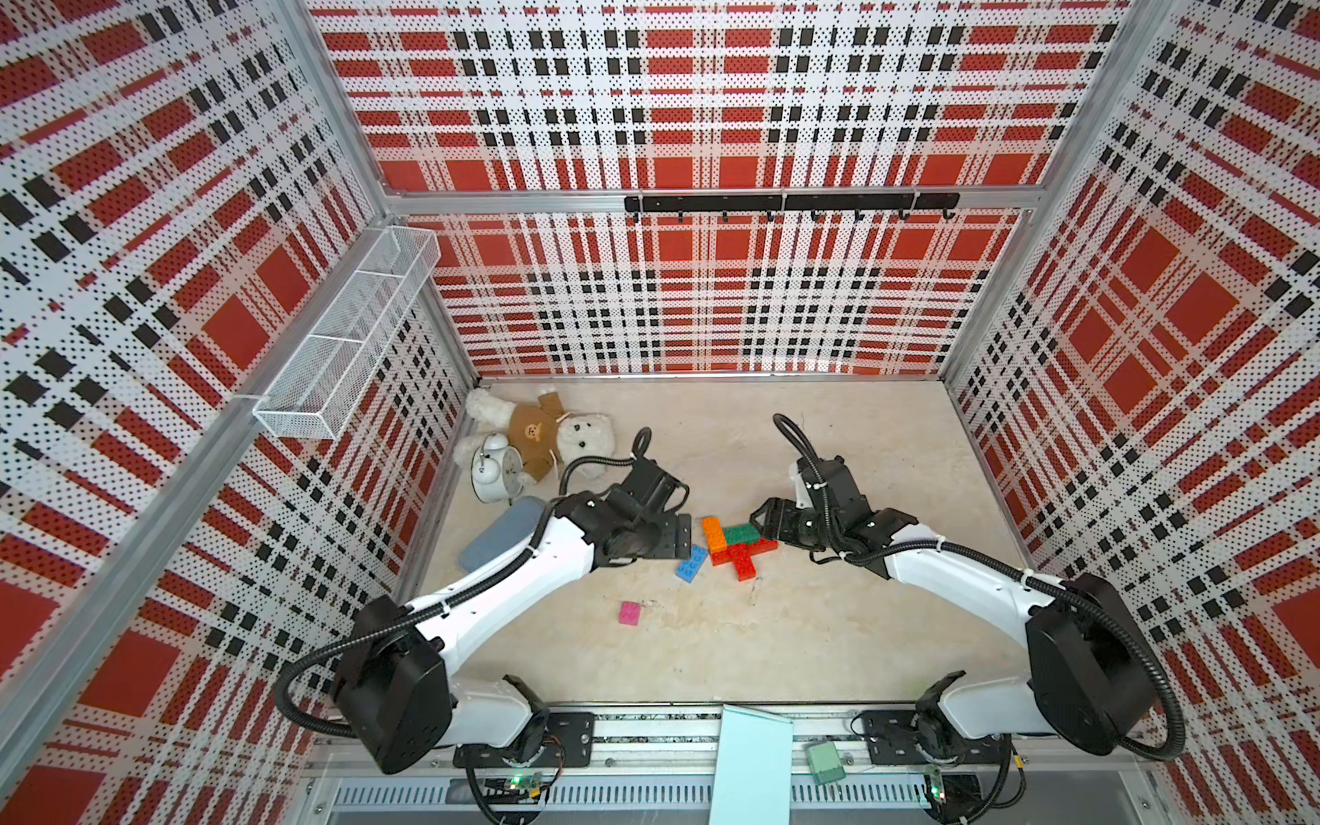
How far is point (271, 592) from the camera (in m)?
0.680
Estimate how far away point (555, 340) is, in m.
1.208
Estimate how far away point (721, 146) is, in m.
0.854
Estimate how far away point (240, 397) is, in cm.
62.1
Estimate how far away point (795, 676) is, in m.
0.814
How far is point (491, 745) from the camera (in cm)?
61.2
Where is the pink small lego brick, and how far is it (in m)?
(629, 611), 0.862 m
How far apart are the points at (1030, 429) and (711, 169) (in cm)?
78.6
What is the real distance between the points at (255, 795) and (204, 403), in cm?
50.5
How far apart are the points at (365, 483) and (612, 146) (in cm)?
72.0
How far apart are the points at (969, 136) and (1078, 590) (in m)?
0.758
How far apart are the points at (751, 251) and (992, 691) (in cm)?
83.1
